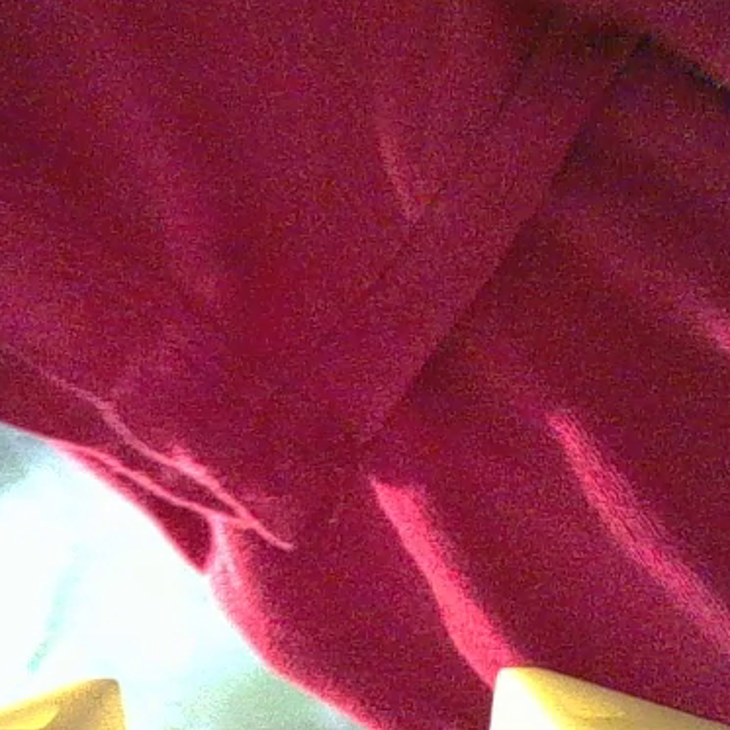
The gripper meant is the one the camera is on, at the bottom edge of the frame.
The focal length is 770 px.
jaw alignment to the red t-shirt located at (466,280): right: 0.023 m and up: 0.042 m
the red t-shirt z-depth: 0.112 m
